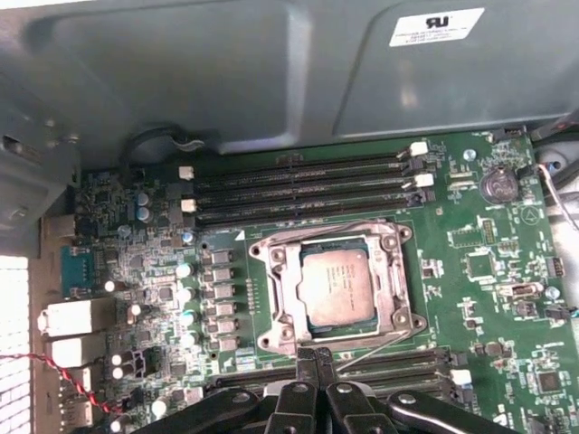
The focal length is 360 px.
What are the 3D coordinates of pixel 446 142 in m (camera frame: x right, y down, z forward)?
(0.105, -0.053, 0.238)

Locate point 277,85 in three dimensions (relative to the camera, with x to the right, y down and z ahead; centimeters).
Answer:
(-0.6, -6.2, 16.4)

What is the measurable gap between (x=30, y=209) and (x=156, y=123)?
0.235 ft

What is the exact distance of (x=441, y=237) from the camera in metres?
0.23

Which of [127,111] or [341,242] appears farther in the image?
[341,242]

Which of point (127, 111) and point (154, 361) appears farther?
point (154, 361)

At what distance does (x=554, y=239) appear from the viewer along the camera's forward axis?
24.2cm

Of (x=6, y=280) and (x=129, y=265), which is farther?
(x=129, y=265)

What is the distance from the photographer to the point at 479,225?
0.23 metres

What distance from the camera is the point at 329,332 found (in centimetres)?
21.7

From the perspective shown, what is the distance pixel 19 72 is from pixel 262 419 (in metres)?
0.15

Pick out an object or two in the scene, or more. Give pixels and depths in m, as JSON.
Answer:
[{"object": "green motherboard", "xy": [507, 299], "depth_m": 0.222}, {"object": "cpu cover", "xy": [395, 291], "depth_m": 0.217}, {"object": "thin locking lever", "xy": [375, 347], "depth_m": 0.216}]

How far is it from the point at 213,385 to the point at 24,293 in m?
0.11

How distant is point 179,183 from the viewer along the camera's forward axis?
0.23m

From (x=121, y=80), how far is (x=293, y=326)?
15.6cm

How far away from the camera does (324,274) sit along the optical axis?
215 millimetres

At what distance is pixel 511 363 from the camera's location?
21.7 cm

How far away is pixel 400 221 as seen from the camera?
0.23 m
